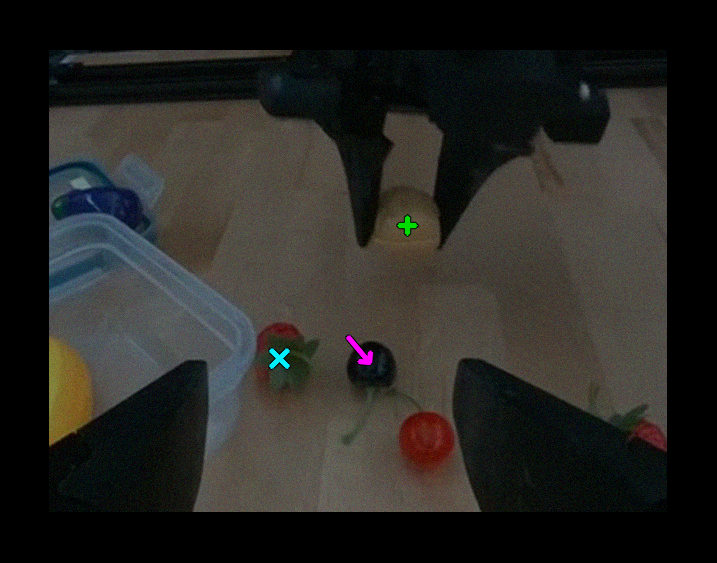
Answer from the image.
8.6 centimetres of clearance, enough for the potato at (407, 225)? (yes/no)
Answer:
Yes
